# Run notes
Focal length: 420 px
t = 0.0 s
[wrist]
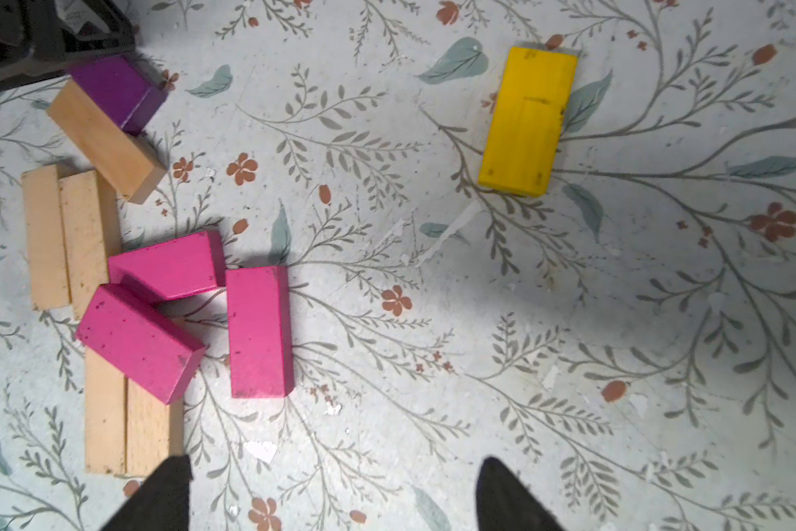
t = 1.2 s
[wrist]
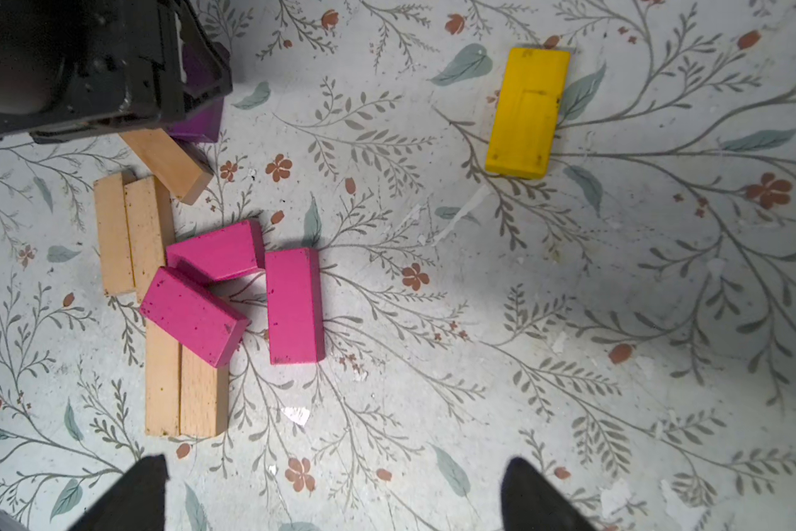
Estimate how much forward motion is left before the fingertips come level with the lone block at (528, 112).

6.2 inches

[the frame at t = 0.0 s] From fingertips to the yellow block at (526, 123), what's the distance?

6.4 inches

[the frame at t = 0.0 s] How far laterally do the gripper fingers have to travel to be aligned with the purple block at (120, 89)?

4.8 inches to the left

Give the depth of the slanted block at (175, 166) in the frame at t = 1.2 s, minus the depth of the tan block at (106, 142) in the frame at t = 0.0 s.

1.5 inches

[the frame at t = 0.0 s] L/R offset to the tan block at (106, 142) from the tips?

5.1 inches to the left

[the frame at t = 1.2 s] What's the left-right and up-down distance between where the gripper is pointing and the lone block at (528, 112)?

3.8 inches to the right, 1.8 inches up

